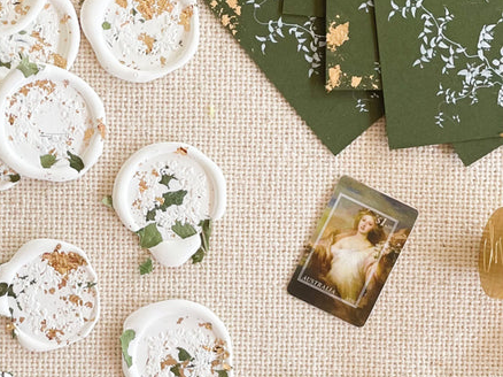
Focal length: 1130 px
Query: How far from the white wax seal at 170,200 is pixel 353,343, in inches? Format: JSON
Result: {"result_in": 2.5}
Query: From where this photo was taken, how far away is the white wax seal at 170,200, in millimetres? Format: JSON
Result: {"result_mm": 295}
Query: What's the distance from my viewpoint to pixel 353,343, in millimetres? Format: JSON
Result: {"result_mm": 302}
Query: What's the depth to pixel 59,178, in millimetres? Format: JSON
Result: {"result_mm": 290}
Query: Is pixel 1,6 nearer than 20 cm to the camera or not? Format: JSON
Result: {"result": false}
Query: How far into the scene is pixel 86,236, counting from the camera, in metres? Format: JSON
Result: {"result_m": 0.297}
